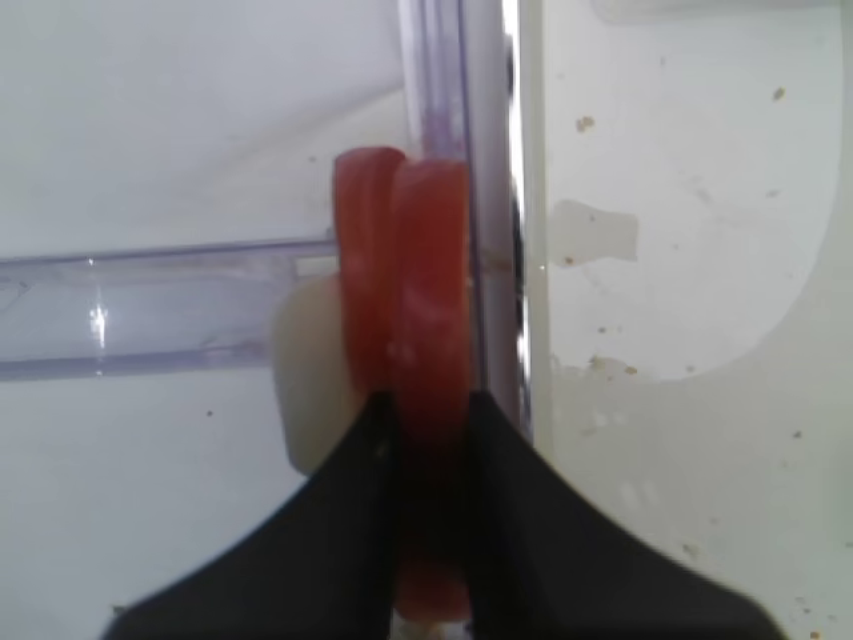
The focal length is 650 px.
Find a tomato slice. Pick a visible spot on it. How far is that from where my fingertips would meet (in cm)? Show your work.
Where the fingertips would meet: at (433, 439), depth ≈ 12.1 cm
Tomato slice: at (365, 172), depth ≈ 11.2 cm
Ahead = object depth - fingertip depth = 11.2 - 12.1 = -0.9 cm
Right of the fingertips ≈ -1.2 cm
Down from the fingertips ≈ -4.8 cm
Distance = sqrt(ahead^2 + right^2 + down^2) = sqrt((-0.9)^2 + (-1.2)^2 + (-4.8)^2) = 5.0 cm
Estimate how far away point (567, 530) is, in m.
0.073
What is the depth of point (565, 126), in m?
0.159
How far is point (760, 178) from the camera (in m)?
0.160
